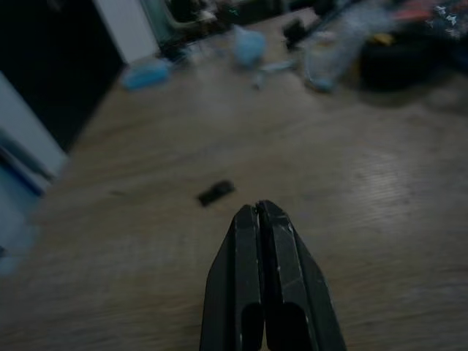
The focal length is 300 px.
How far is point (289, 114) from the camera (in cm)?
34.1
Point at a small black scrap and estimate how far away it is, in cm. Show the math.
Position in the image: (223, 186)
Edges: (200, 201), (231, 183)
Size in the image = sqrt((231 - 200)^2 + (201 - 183)^2) = 36 px
True size: about 3.3 cm
Depth = focal length * true size / size in the image = 300 * 3.3 / 36 = 27.5 cm
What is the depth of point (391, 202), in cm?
21.2
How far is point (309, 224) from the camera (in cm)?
22.0
